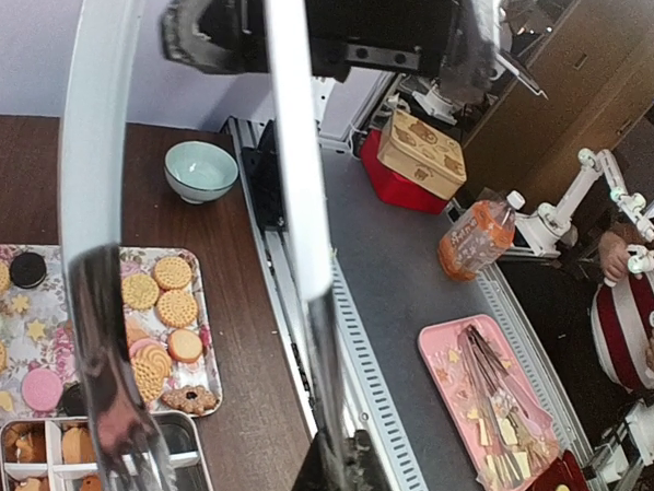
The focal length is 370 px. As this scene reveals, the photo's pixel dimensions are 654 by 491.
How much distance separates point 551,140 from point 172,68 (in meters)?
2.503

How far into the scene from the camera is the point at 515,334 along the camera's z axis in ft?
2.179

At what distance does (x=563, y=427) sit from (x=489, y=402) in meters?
0.257

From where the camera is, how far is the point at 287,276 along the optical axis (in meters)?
0.519

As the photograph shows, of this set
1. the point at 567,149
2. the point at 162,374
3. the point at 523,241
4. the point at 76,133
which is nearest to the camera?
the point at 76,133

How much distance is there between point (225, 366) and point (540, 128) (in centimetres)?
268.4

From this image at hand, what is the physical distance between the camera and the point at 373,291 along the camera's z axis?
568 millimetres

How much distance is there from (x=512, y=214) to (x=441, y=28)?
0.529 metres

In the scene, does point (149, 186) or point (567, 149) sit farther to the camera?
point (567, 149)

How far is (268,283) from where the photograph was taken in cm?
49.6

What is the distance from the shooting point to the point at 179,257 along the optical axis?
0.443 m

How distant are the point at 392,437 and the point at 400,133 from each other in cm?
55.8

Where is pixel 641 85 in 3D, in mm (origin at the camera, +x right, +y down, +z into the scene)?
(2140, -1121, 1728)

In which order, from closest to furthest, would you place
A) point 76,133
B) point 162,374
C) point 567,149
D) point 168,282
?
1. point 76,133
2. point 162,374
3. point 168,282
4. point 567,149

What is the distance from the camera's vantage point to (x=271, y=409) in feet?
1.250

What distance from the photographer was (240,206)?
56.6 centimetres

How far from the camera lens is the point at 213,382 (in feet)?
1.184

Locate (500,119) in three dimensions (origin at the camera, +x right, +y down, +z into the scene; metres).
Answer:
(1.342, -0.990, 2.552)

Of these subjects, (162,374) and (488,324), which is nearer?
(162,374)

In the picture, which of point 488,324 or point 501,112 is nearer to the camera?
point 488,324

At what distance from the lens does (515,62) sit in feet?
1.876

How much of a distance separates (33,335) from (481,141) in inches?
118.87

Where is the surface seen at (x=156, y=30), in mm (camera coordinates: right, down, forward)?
(-285, -360, 502)
